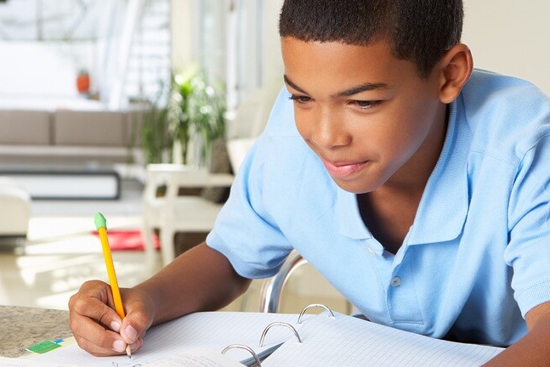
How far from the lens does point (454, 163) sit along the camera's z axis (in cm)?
97

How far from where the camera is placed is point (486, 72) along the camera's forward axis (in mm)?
1061

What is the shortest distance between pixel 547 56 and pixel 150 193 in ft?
7.63

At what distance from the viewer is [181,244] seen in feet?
15.0

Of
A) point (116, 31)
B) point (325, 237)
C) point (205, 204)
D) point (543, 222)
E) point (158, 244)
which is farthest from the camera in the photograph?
point (116, 31)

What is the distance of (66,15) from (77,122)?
2.66 metres

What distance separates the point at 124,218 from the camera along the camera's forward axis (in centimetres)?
705

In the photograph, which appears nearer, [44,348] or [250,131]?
[44,348]

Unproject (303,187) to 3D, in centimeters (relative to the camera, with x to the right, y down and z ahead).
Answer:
(4, 0, 107)

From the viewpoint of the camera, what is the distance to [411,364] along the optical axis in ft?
2.70

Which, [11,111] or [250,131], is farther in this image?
[11,111]

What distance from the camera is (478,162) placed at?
37.7 inches

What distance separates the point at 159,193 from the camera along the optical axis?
5290 millimetres

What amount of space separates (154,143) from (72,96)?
20.2 ft

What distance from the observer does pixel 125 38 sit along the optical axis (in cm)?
1186

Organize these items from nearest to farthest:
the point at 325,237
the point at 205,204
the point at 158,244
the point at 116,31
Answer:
1. the point at 325,237
2. the point at 205,204
3. the point at 158,244
4. the point at 116,31

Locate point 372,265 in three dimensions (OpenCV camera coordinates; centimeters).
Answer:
(11, 10, 100)

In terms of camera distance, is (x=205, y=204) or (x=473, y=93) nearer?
(x=473, y=93)

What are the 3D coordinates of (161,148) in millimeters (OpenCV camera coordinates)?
(-852, -266, 6513)

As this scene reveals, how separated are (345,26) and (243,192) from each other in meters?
0.39

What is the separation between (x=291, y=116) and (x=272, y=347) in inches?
13.3

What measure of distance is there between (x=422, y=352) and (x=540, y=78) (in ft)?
13.9

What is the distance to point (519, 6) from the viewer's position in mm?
4878
